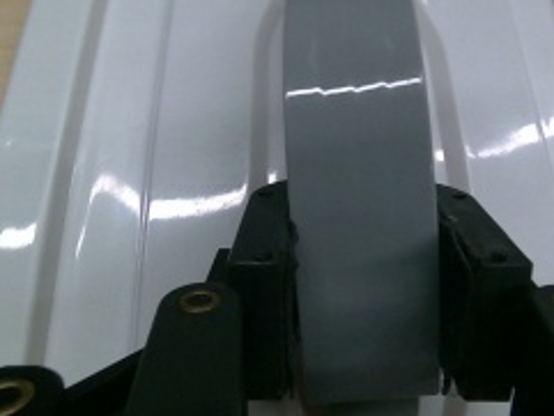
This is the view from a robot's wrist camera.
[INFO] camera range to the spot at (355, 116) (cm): 8
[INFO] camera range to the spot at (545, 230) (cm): 13
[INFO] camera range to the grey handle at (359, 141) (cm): 8
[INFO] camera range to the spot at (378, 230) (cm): 8
